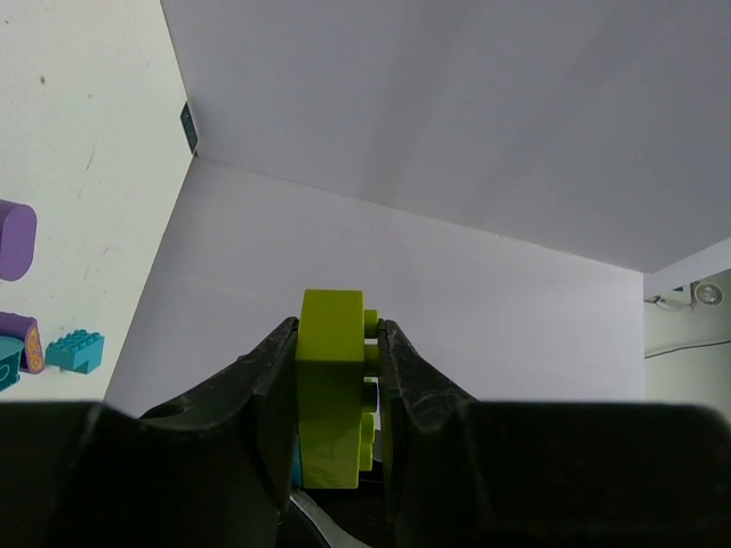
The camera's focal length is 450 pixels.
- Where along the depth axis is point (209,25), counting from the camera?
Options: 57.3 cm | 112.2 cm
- 57.3 cm
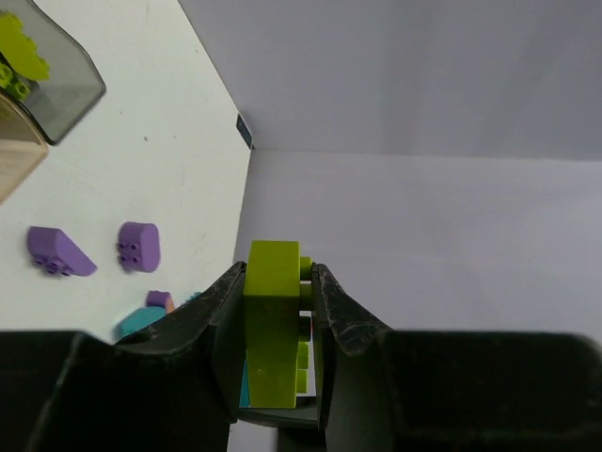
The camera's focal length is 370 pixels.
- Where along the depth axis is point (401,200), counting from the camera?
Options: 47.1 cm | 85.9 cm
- 85.9 cm
